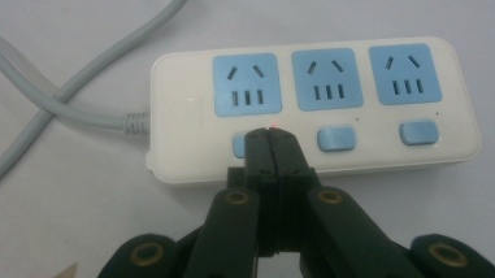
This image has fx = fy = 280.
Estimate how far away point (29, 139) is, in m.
0.17
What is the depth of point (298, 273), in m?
0.15
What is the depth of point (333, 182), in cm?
16.3
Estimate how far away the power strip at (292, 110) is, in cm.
14.5
